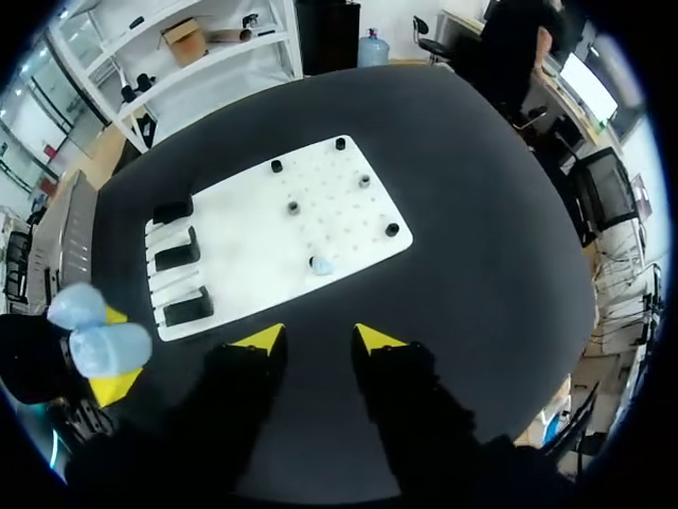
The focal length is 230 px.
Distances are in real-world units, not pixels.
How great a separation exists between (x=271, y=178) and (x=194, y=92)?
1791 millimetres

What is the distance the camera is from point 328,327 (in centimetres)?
19.5

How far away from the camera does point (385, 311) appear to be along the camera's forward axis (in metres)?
0.198

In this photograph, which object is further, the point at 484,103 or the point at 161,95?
the point at 161,95

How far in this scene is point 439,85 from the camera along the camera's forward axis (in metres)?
0.320

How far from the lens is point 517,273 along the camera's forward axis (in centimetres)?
20.3

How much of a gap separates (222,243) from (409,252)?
193 mm

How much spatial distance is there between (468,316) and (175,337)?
1.032 ft

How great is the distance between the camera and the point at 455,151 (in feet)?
0.853

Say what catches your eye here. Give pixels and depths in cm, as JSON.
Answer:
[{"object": "small blue earbud", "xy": [320, 265], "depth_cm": 20.0}, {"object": "board", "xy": [255, 228], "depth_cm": 22.4}]

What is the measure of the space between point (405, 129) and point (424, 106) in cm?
8.8

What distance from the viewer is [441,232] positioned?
22.2 cm

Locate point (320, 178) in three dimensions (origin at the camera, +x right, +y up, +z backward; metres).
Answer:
(-0.006, 0.076, -0.241)

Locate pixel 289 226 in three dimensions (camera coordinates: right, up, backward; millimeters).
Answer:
(-37, 21, -224)

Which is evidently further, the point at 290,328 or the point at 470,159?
the point at 470,159

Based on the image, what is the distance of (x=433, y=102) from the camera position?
29.8cm

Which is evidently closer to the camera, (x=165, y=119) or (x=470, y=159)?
(x=470, y=159)

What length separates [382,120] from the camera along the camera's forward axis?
27.7cm
